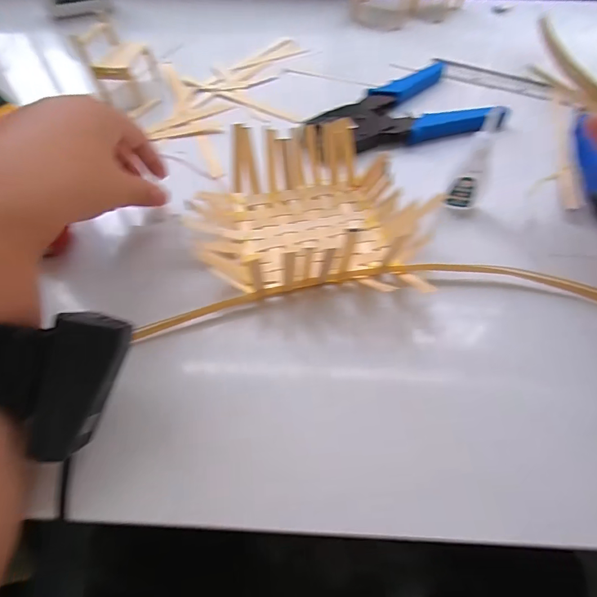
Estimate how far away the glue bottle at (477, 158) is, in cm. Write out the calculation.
Edges: (498, 106), (455, 209)
True size ≈ 8.4 cm
Apparent size = √((498 - 455)² + (209 - 106)²) = 112 px
Focal length ≈ 390 px
Distance = focal length · true size / apparent size = 390 · 8.4 / 112 = 29.2 cm
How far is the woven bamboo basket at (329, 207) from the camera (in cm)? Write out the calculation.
Edges: (189, 204), (440, 204)
True size ≈ 18.8 cm
Apparent size = 440 - 189 = 251 px
Distance = focal length · true size / apparent size = 390 · 18.8 / 251 = 29.2 cm
